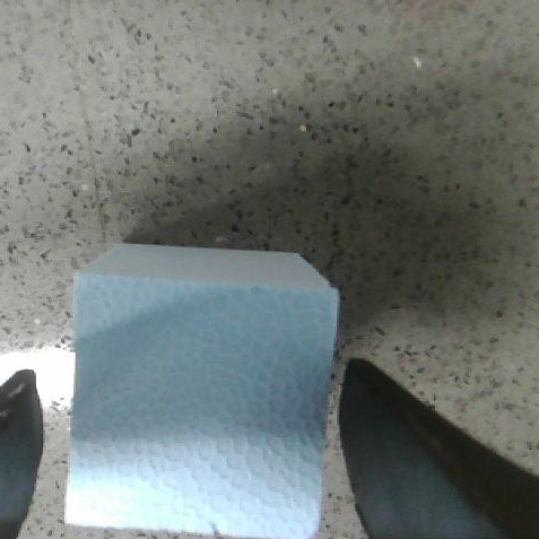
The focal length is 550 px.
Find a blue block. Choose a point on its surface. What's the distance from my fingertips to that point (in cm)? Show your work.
Where the fingertips would meet: at (204, 407), depth ≈ 11.7 cm
Blue block: at (205, 346), depth ≈ 12.9 cm
Forward = object depth − fingertip depth = 12.9 − 11.7 = 1.2 cm
Right of the fingertips ≈ 0.1 cm
Down from the fingertips ≈ -1.1 cm
Straight-line distance = √(forward² + right² + down²) = √(1.2² + 0.1² + (-1.1)²) = 1.6 cm
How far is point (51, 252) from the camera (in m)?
0.19
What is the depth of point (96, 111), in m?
0.18
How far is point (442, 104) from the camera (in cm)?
17.9
